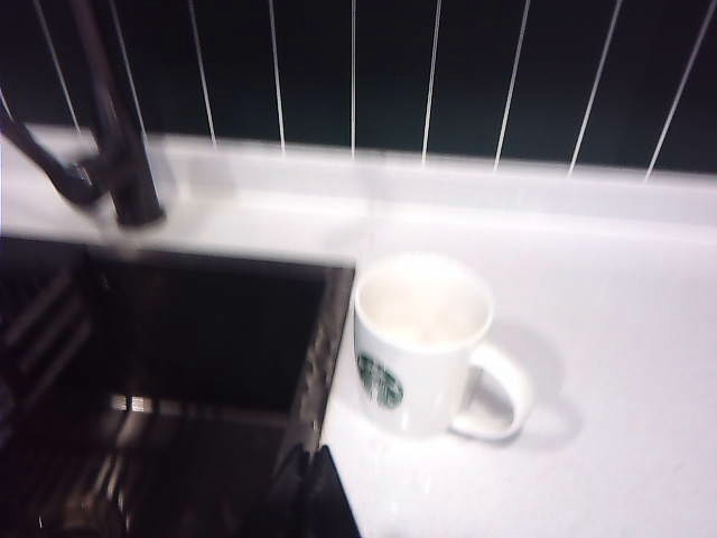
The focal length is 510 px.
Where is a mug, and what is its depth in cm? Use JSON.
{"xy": [424, 308], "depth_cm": 35.6}
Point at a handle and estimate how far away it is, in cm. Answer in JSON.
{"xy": [489, 359], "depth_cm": 29.6}
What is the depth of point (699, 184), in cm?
51.8
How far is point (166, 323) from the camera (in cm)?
51.6
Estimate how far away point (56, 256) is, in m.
0.475
